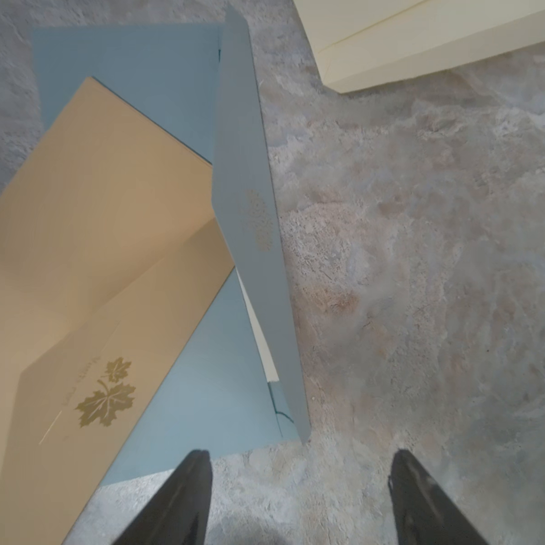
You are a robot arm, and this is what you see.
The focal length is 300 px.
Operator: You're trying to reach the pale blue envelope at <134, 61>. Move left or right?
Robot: left
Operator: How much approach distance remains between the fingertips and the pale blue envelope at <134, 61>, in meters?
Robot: 0.14 meters
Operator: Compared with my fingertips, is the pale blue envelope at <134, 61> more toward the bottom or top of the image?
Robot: top
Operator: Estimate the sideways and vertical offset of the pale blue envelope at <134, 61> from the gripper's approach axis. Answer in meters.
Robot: left: 0.09 meters, then up: 0.12 meters
